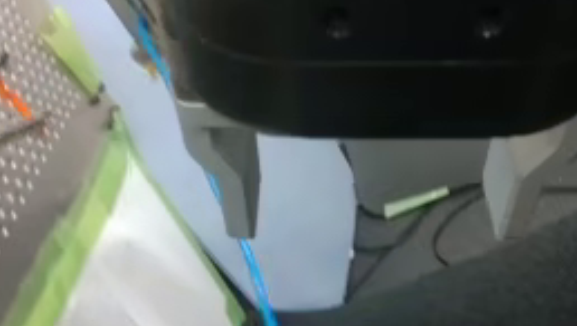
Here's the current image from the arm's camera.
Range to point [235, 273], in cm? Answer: 89.8
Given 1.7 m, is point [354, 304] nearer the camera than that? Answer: yes
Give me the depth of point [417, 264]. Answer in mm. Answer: 1134
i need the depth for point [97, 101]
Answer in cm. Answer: 70.6
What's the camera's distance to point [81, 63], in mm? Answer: 689
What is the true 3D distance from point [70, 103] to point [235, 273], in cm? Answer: 34.5
